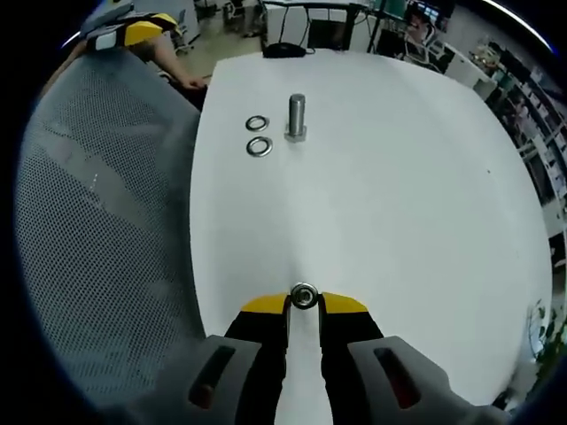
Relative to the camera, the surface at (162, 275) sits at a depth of 17 cm.
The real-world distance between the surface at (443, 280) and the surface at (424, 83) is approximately 58 cm.
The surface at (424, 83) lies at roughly 39 cm from the camera.
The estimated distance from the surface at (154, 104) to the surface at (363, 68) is 48 cm.
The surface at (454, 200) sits 23 cm from the camera.
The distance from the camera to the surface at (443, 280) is 19 cm.
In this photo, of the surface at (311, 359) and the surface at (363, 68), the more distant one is the surface at (363, 68).
